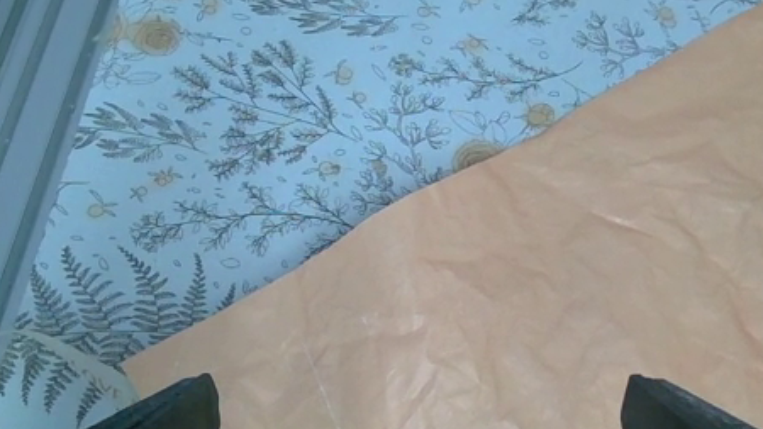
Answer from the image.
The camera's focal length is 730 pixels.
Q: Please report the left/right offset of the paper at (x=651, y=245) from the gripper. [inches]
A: Right: 5.4 inches
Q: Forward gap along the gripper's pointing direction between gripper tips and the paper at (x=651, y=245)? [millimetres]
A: About 232 millimetres
